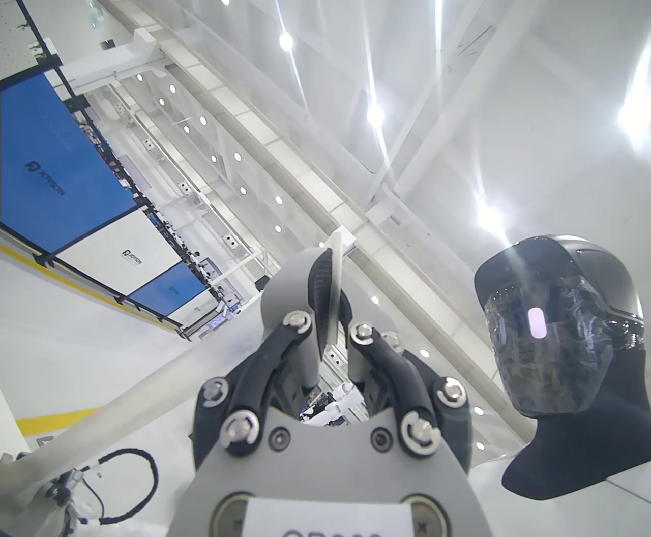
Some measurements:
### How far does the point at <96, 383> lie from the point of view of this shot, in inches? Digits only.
71.0

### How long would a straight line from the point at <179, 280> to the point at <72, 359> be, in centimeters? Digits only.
217.6

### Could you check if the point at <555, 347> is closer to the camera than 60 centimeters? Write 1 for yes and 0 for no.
1

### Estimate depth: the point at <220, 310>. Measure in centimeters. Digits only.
529.5

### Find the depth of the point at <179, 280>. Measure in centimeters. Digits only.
379.6

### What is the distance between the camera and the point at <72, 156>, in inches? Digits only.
68.2

